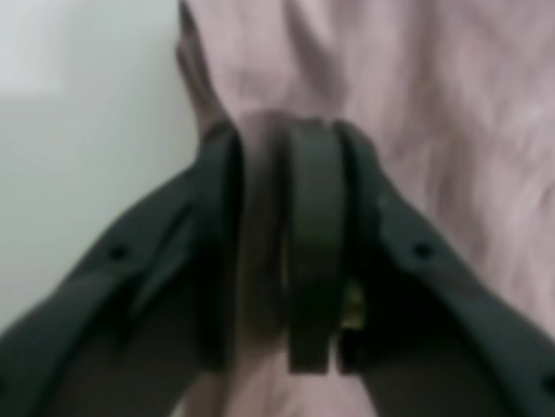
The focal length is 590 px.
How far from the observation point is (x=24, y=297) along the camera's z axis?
0.437ft

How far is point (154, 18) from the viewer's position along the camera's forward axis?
0.419ft

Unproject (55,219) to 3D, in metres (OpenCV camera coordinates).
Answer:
(-0.049, 0.002, 0.131)

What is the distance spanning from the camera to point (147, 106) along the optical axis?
12.9 cm

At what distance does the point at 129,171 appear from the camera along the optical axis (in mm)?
131

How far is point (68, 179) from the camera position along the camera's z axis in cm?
13.0

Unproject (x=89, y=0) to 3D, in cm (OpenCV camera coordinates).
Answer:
(-4.0, -4.5, 12.5)

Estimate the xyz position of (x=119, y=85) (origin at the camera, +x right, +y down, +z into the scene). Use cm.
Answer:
(-3.5, -2.7, 12.8)

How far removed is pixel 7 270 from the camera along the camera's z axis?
0.132 metres

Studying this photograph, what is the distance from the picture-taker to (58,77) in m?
0.126

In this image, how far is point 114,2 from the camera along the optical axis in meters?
0.126

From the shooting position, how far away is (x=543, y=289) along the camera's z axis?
5.38 inches
